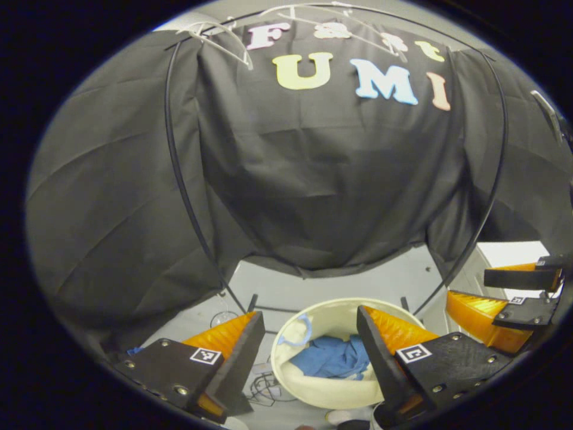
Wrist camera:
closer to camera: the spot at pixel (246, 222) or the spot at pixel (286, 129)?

The spot at pixel (286, 129).

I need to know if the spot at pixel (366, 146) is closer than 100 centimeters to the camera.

Yes.

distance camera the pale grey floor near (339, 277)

97.3 centimeters.

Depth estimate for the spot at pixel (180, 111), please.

74.5 centimeters.

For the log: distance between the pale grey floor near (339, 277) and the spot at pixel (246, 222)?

62.1 centimeters.

